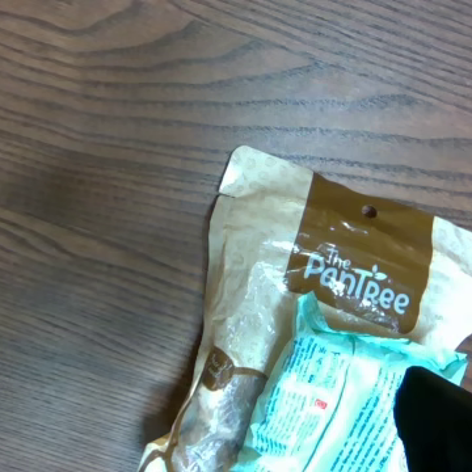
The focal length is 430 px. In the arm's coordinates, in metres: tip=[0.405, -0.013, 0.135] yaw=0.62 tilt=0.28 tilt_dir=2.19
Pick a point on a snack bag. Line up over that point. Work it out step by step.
Snack bag: pixel (397, 270)
Spot straight below the gripper: (180, 254)
Offset right in the image ≈ 0.107 m
Offset up in the image ≈ -0.001 m
Image right, in the arm's axes = (cos(yaw), sin(yaw)) = (cos(0.62), sin(0.62)) = (0.814, 0.581)
Image up, in the arm's axes = (-sin(yaw), cos(yaw)) = (-0.581, 0.814)
Move = offset right × image right + offset up × image up = 0.107 × (0.814, 0.581) + (-0.001) × (-0.581, 0.814) = (0.088, 0.061) m
Goal = tip + move = (0.405, -0.013) + (0.088, 0.061) = (0.493, 0.048) m
Length of the move = √(0.088² + 0.061²) = 0.107 m
Lined up before the move (within 0.02 m)? 0.107 ≥ 0.02, so no
